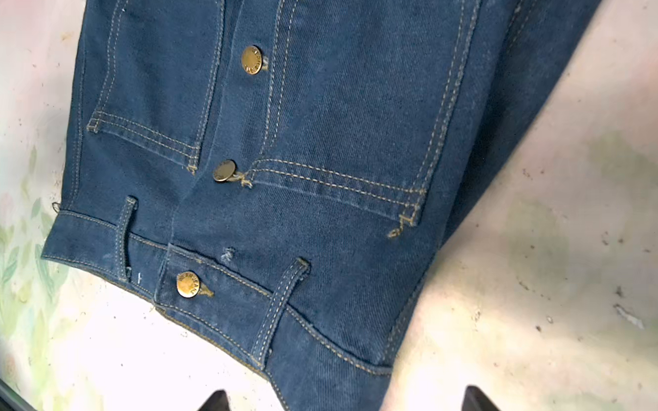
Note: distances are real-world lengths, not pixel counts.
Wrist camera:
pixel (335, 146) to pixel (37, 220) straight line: 38.9 centimetres
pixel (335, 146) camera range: 17.6 centimetres
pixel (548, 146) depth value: 15.1 centimetres
